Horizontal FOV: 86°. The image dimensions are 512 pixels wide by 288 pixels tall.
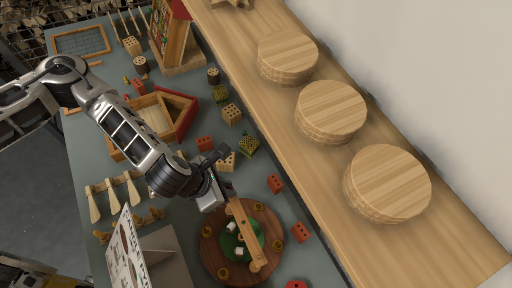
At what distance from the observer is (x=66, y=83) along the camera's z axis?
1.635 ft

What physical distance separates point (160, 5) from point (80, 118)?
50.9 cm

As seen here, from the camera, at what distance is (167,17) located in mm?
969

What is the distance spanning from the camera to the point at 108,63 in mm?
1145

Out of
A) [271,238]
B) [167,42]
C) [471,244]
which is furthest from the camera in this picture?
[167,42]

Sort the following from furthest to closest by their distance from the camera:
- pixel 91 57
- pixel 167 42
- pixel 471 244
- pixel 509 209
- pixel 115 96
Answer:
pixel 91 57
pixel 167 42
pixel 115 96
pixel 471 244
pixel 509 209

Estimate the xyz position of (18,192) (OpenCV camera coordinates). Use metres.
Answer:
(-1.424, 0.291, 1.636)

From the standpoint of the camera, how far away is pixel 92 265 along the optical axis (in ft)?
2.488

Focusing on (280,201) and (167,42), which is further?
(167,42)

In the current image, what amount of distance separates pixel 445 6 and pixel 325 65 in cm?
19.6

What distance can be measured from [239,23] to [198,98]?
1.970ft

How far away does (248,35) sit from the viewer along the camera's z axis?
49.2 cm

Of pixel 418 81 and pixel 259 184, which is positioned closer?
pixel 418 81

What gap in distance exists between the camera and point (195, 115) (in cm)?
102.4

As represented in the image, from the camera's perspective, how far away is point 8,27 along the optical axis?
1.258 metres

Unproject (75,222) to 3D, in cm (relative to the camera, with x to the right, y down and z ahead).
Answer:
(-103.5, 45.0, 156.5)

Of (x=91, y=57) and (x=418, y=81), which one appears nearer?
(x=418, y=81)

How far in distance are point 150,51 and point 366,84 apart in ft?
3.414

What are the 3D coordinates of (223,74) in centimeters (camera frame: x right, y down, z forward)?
(-14.1, -30.3, 118.8)

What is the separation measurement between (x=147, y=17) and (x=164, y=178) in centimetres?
114.9

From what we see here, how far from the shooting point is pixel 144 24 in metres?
1.281

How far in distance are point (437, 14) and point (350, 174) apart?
19.7 cm

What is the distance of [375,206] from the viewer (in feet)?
0.996
